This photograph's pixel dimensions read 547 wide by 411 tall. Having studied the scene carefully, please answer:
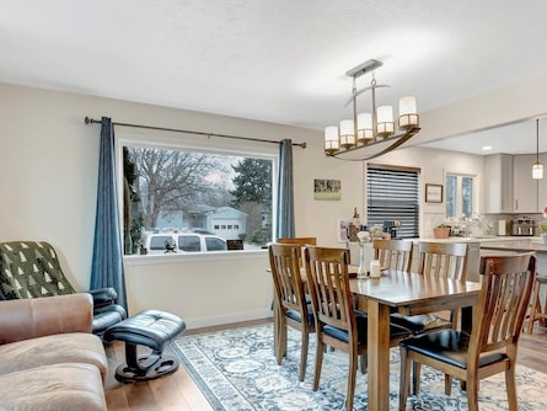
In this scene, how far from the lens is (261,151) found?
4.86 meters

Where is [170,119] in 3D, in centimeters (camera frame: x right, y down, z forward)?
(-112, -95, 435)

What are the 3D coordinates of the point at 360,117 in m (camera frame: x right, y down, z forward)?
(0.68, -0.68, 2.94)

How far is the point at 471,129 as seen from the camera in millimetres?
3683

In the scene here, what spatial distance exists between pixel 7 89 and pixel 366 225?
445cm

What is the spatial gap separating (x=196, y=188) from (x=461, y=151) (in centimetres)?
485

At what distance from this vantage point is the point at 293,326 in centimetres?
314

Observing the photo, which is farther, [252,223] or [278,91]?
[252,223]

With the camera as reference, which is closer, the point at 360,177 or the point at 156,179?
the point at 156,179

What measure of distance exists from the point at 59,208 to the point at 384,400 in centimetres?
334

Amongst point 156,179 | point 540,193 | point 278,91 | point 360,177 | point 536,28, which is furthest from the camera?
point 540,193

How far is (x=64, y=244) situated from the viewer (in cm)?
388

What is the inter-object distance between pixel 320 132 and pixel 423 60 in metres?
2.44

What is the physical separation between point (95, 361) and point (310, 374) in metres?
1.59

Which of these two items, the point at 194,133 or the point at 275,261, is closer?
the point at 275,261

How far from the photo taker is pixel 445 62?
2879 mm

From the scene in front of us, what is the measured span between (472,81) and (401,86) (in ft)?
2.01

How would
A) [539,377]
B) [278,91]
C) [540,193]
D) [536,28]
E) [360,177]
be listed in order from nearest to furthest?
[536,28]
[539,377]
[278,91]
[360,177]
[540,193]

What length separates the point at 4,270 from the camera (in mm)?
3126

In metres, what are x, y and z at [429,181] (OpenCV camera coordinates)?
(2.68, -0.41, 6.39)

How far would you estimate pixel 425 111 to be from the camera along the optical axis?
4.22 m

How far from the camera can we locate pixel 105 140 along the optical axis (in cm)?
391

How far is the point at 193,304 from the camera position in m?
4.44
